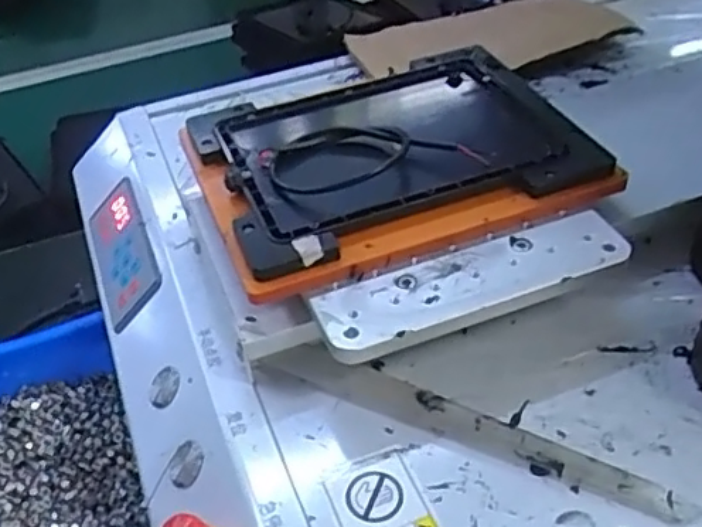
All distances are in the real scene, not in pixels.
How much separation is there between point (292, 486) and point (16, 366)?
28.3cm

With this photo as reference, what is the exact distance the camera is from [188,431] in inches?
14.57

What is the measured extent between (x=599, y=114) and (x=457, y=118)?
0.126 m

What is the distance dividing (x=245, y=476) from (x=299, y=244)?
10.5 cm

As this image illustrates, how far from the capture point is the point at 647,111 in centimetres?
50.2

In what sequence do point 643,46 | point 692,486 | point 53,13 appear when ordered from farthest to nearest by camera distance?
1. point 53,13
2. point 643,46
3. point 692,486

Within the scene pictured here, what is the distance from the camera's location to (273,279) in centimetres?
35.0

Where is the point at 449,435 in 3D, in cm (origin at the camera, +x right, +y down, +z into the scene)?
(4.3, 7.5, 34.4)

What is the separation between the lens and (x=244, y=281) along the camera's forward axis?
35.9 centimetres

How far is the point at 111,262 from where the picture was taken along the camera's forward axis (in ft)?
1.618

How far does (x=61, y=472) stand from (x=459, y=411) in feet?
0.909

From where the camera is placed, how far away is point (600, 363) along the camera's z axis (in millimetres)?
371

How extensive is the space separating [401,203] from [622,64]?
0.983 feet

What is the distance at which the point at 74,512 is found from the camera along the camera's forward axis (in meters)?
0.471

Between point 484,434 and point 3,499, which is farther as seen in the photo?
point 3,499

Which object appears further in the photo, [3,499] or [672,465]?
[3,499]

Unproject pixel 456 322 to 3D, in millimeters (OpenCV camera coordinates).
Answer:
(46, 26, 346)

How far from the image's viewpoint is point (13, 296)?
2.205 feet

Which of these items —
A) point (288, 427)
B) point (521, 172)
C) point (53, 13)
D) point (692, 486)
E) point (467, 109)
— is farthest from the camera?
point (53, 13)

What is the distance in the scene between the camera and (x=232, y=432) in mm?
354

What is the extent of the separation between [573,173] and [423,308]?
0.113 m

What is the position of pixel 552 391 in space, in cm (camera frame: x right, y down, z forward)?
(9.1, 5.8, 35.8)

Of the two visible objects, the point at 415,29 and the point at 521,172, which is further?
the point at 415,29
